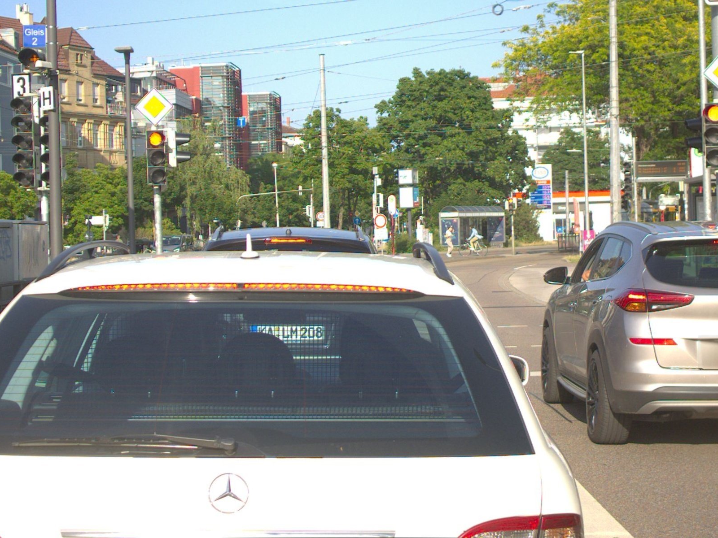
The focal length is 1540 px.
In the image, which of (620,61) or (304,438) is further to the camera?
(620,61)

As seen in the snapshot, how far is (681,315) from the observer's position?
1045cm

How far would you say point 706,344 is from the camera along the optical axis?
35.8 ft

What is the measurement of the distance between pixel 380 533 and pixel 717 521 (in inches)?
215

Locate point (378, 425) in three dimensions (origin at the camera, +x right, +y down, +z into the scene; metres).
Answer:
(0.05, 0.39, 3.84)

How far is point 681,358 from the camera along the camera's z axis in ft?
34.3

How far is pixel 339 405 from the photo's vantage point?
136 inches

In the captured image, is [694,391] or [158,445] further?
[694,391]

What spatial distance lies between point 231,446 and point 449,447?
495 mm

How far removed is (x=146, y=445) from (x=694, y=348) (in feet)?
24.8

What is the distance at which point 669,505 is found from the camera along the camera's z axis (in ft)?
29.4

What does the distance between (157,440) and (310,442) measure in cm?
43

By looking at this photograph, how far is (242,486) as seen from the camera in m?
3.28

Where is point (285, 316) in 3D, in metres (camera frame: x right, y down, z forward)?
(-0.18, 0.11, 3.68)

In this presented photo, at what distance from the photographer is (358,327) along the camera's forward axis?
3.56 metres

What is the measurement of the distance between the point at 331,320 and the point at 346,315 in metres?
0.04

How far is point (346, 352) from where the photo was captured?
11.9 ft

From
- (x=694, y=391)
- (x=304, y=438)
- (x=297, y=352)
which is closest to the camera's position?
(x=297, y=352)

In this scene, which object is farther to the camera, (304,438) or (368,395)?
(304,438)

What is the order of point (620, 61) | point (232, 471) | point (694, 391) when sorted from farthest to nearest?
point (620, 61), point (694, 391), point (232, 471)

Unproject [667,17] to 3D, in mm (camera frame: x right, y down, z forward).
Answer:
(13741, -11165, 68602)

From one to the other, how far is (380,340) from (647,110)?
65842 mm

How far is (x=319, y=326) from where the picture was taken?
11.6ft
